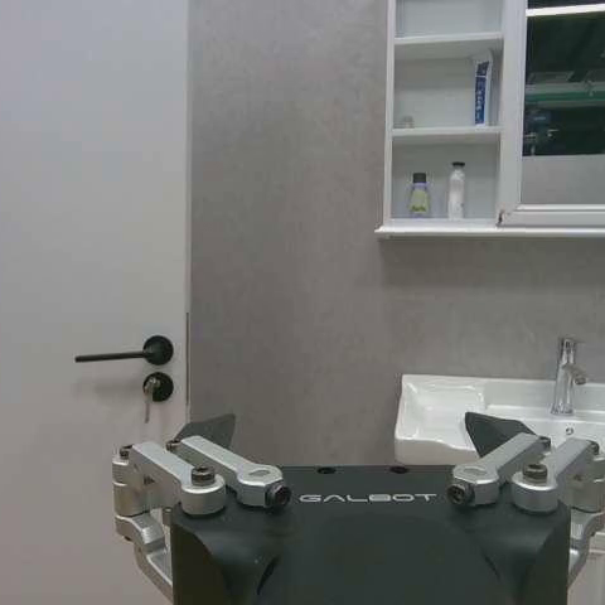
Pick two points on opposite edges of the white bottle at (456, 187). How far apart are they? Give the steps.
Physical span ≈ 6.4 cm
Opposite edges: (455, 218), (457, 162)
Span in pixels = √((457 − 455)² + (218 − 162)²) = 56 px
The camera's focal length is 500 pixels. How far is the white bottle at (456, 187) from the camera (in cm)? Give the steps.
Distance = focal length × physical span ÷ span in pixels = 500 × 6.4 ÷ 56 = 57.1 cm
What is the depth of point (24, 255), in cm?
51.2
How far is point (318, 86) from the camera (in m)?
0.632
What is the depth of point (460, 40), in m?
0.537
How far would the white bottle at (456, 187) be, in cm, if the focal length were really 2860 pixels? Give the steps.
Distance = focal length × physical span ÷ span in pixels = 2860 × 6.4 ÷ 56 = 326.9 cm
